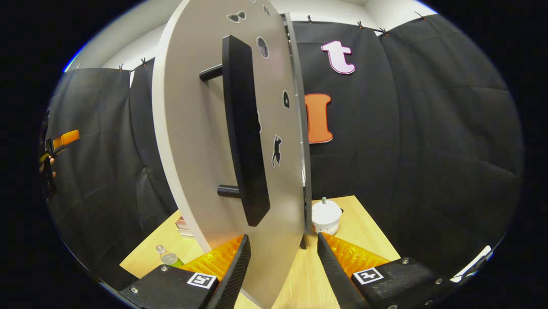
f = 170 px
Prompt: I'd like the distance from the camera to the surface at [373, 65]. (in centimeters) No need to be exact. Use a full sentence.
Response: In camera coordinates, the surface at [373, 65] has a depth of 75 centimeters.

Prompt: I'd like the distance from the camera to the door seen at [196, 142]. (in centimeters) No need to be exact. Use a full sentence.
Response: In camera coordinates, the door seen at [196, 142] has a depth of 11 centimeters.

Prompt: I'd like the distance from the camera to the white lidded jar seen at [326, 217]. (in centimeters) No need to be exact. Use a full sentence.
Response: In camera coordinates, the white lidded jar seen at [326, 217] has a depth of 55 centimeters.

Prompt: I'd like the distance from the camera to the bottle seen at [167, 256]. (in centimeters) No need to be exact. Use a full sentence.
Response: In camera coordinates, the bottle seen at [167, 256] has a depth of 32 centimeters.

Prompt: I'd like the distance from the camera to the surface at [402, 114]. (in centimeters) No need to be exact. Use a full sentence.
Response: In camera coordinates, the surface at [402, 114] has a depth of 75 centimeters.

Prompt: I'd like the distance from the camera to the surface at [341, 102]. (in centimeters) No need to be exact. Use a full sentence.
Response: In camera coordinates, the surface at [341, 102] has a depth of 86 centimeters.

